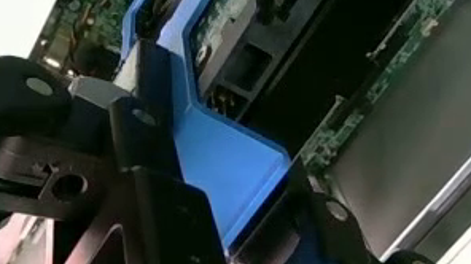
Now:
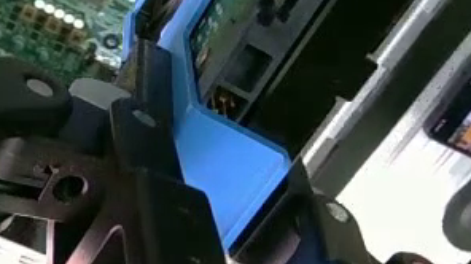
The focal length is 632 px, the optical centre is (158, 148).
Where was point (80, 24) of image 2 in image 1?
out of view
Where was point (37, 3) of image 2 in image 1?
out of view
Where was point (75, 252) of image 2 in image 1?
on the gripper
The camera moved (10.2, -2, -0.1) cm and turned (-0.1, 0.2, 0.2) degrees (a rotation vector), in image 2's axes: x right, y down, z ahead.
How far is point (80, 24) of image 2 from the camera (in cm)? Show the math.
Match in image 1: out of view, so can't triangulate
Depth ≈ 43.7 cm
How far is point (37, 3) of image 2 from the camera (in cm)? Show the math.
Match in image 1: out of view, so can't triangulate
Depth ≈ 43.2 cm
